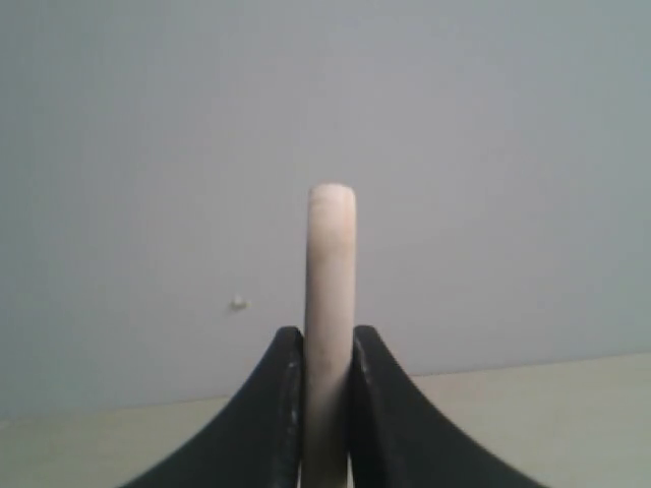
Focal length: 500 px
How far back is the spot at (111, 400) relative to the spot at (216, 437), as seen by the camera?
That's about 677 mm.
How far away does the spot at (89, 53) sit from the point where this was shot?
Its depth is about 571 mm.
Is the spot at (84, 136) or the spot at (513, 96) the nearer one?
The spot at (513, 96).
